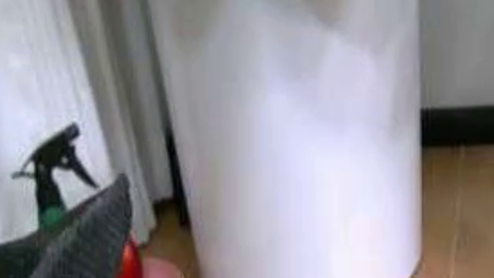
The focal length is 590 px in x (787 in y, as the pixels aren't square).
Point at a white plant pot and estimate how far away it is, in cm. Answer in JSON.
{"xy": [291, 56], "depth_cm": 66.6}
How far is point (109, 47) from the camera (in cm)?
94.3
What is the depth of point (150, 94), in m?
1.084
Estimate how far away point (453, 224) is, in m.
0.956
